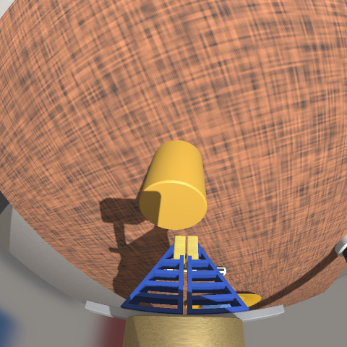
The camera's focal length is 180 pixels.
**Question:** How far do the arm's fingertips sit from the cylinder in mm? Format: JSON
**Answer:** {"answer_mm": 46}

